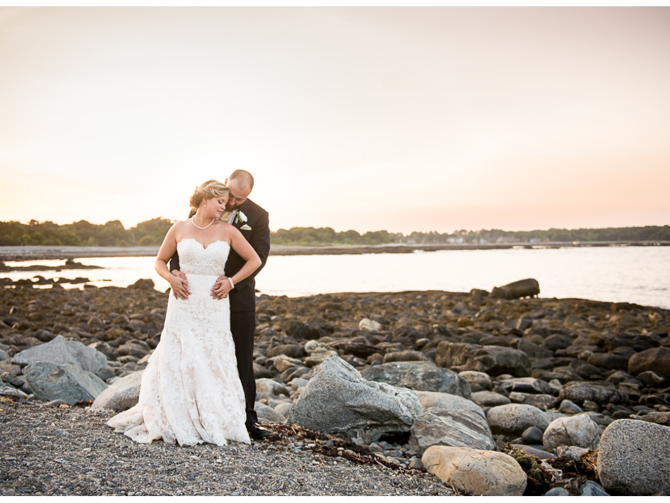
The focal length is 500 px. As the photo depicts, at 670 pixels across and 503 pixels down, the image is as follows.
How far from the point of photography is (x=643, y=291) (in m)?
31.3

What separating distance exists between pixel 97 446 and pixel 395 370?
5211 millimetres

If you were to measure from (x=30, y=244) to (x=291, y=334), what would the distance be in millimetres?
61066

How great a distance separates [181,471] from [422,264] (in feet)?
203

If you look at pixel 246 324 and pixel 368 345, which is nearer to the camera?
pixel 246 324

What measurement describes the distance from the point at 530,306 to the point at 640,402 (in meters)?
15.1

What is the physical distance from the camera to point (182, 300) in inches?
209

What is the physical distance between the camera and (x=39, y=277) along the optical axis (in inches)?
1295

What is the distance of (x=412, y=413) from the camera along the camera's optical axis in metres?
6.44

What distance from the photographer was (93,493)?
3.83m

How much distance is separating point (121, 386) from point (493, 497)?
15.0ft

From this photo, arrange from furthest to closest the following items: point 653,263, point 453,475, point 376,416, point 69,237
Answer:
point 69,237 > point 653,263 > point 376,416 > point 453,475

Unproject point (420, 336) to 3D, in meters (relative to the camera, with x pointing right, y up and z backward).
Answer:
(2.57, -2.55, -15.08)

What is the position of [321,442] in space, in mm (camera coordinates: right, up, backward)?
(-154, -2120, -5501)

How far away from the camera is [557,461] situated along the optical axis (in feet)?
20.1

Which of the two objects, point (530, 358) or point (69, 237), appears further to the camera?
point (69, 237)

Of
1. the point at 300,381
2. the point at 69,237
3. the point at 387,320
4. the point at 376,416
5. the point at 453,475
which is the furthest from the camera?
the point at 69,237

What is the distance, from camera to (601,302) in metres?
24.7

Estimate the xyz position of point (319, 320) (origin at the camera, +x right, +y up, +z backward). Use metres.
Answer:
(-0.60, -2.60, -18.76)

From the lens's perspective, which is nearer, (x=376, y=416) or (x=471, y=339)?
(x=376, y=416)

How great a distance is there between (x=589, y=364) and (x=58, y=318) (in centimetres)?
1644

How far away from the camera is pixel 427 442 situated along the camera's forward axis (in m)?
5.83

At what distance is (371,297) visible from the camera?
27659 mm
